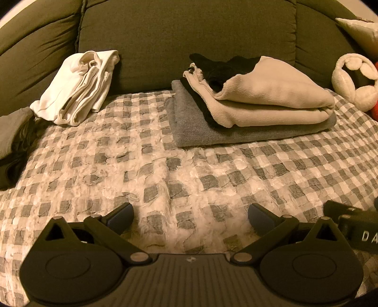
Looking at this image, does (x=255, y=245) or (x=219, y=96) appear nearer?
(x=255, y=245)

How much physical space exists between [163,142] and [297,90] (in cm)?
18.0

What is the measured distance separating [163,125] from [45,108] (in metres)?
0.26

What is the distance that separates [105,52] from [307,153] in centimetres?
39.4

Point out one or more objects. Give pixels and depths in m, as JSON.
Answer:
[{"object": "folded grey garment", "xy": [194, 125], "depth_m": 0.198}, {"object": "folded white garment", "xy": [78, 87], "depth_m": 0.254}, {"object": "checked blanket", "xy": [141, 165], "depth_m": 0.191}, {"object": "folded beige fleece", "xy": [267, 101], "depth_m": 0.168}, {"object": "dark green sofa", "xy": [189, 28], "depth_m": 0.275}, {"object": "black garment", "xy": [222, 68], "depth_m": 0.170}]

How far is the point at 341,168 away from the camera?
0.17m

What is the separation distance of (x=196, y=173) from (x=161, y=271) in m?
0.13

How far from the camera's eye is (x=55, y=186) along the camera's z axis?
6.39 inches

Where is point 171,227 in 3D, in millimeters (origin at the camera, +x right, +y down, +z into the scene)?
(-16, 52, 137)

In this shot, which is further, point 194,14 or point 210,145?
point 194,14

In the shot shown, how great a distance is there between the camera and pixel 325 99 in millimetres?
171

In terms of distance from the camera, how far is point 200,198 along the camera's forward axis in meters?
0.16

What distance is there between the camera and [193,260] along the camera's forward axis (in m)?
0.06

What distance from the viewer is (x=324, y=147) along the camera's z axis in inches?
8.15

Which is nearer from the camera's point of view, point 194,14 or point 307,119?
point 307,119

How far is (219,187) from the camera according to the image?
167mm

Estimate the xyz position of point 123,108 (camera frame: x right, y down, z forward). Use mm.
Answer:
(-120, -98, 289)

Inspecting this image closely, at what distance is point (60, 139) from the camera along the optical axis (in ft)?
0.76
